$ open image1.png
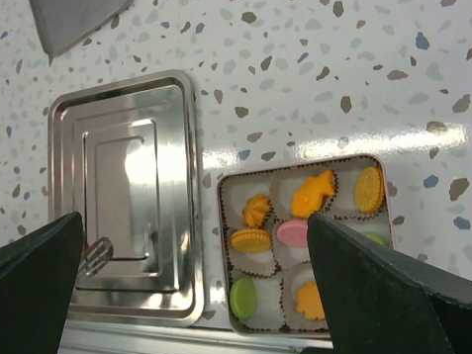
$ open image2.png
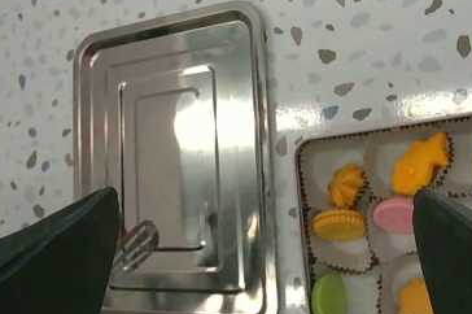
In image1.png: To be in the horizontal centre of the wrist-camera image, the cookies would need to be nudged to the left.
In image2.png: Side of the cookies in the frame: right.
